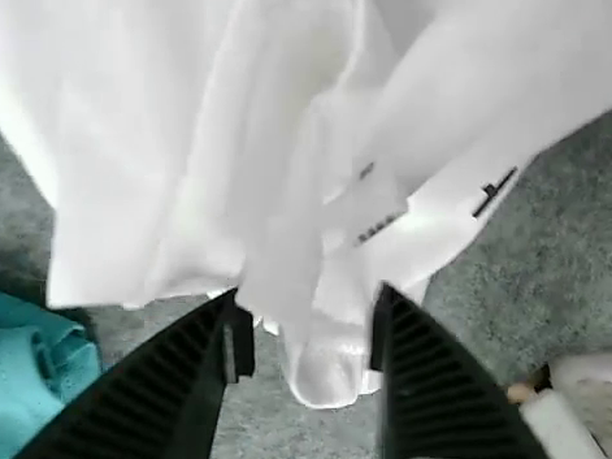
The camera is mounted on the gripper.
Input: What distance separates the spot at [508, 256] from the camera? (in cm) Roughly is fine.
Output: It's about 22 cm away.
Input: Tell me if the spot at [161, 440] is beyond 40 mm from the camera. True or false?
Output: true
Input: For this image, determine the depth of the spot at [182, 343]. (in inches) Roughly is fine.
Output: Estimated at 4 in.
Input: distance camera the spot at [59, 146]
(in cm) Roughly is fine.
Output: Around 16 cm.
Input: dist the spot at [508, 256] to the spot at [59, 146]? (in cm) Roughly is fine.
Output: About 16 cm.
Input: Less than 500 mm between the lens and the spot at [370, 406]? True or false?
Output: true
